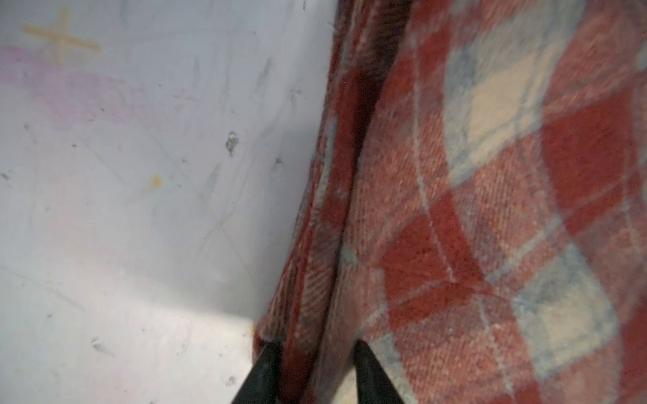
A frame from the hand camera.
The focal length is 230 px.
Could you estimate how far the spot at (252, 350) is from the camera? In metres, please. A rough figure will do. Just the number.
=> 0.11
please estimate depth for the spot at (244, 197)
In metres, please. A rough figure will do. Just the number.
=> 0.10
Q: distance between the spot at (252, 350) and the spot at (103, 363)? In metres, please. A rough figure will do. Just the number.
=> 0.06
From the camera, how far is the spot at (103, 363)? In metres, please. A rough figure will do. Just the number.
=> 0.10
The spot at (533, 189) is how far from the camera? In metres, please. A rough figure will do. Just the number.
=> 0.09
